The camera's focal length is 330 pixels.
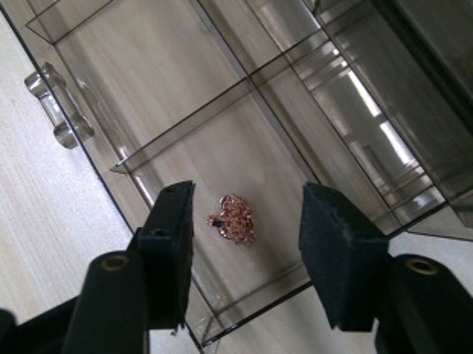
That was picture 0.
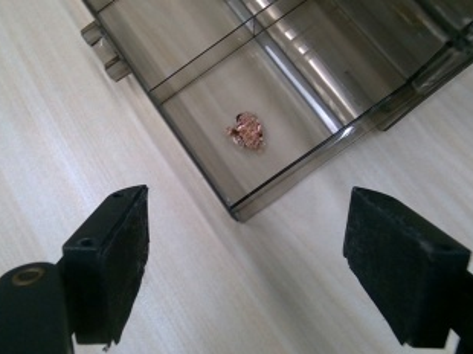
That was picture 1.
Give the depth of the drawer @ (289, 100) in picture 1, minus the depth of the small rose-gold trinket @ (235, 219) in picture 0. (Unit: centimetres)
3.9cm
